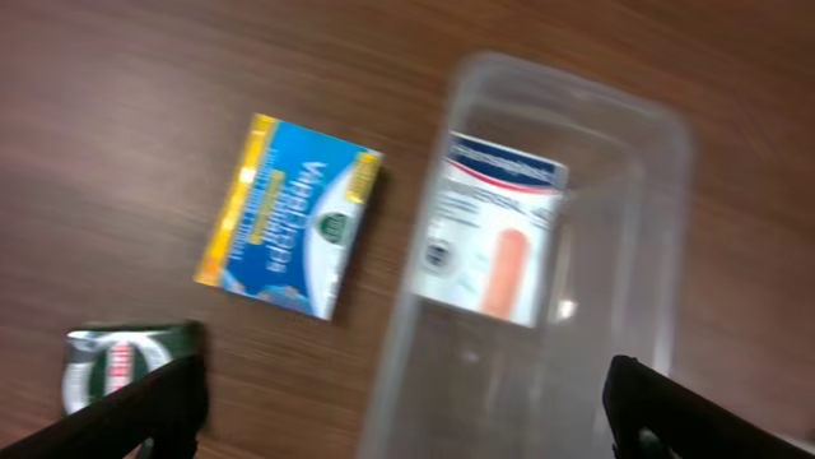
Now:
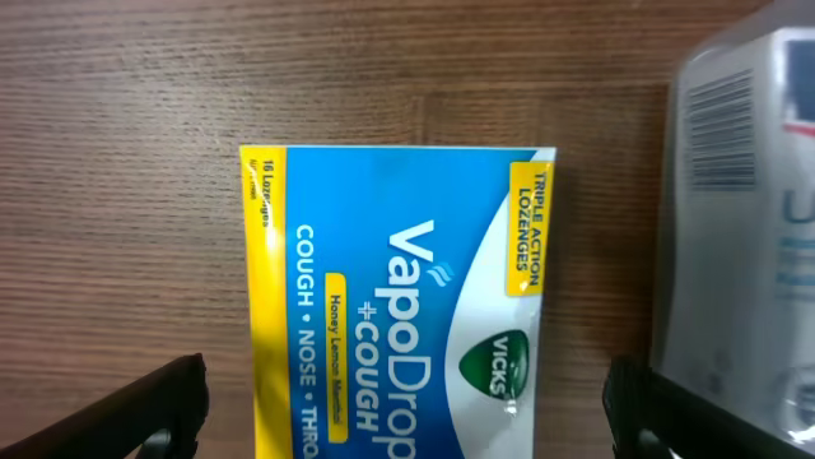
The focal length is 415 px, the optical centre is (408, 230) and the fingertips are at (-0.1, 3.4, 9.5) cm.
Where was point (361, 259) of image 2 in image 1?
[291, 168]
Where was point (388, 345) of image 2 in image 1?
[292, 206]
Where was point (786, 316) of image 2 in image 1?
[437, 222]
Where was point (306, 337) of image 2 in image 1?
[257, 192]
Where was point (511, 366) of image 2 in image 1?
[339, 229]
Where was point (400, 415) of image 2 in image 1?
[287, 238]
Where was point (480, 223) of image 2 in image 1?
[338, 168]
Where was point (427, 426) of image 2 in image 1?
[298, 246]
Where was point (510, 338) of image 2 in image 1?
[342, 217]
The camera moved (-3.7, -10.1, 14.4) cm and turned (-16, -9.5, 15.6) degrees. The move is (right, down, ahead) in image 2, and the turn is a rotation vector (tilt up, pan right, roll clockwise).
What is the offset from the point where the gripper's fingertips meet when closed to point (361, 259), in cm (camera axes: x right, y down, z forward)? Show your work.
In image 1: (291, 168)
Lens distortion: small
Without the rotation = (291, 168) rotated by (16, 9.5, -15.6) degrees = (328, 74)
Disparity in y = 74 − 259 = -185 px
Pixels from centre = 74 − 230 = -156 px
Depth = (focal length × move down − pixels from centre × move ahead) ÷ disparity = (415 × (-10.1) − (-156) × 14.4) ÷ (-185) = (-4191.5 − (-2246.4)) ÷ (-185) = -1945.1 ÷ (-185) = 10.5 cm
Right of the camera = (x − centre x) × depth ÷ focal length = (361 − 408) × 10.5 ÷ 415 = -1.2 cm
Down from the camera = (y − centre y) × depth ÷ focal length = (259 − 230) × 10.5 ÷ 415 = 0.7 cm
Offset = (right, down, depth) − fingertips = (-1.2, 0.7, 10.5) − (-0.1, 3.4, 9.5) = (-1.1, -2.7, 1.0) cm
If I closed now, would that point be between the fingertips? no
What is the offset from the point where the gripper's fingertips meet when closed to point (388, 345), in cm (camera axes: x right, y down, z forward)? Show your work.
In image 1: (292, 206)
Lens distortion: small
Without the rotation = (292, 206) rotated by (16, 9.5, -15.6) degrees = (341, 113)
Disparity in y = 113 − 345 = -232 px
Pixels from centre = 113 − 230 = -117 px
Depth = (focal length × move down − pixels from centre × move ahead) ÷ disparity = (415 × (-10.1) − (-117) × 14.4) ÷ (-232) = (-4191.5 − (-1684.8)) ÷ (-232) = -2506.7 ÷ (-232) = 10.8 cm
Right of the camera = (x − centre x) × depth ÷ focal length = (388 − 408) × 10.8 ÷ 415 = -0.5 cm
Down from the camera = (y − centre y) × depth ÷ focal length = (345 − 230) × 10.8 ÷ 415 = 3.0 cm
Offset = (right, down, depth) − fingertips = (-0.5, 3.0, 10.8) − (-0.1, 3.4, 9.5) = (-0.4, -0.4, 1.3) cm
If I closed now, would that point be between the fingertips? maybe
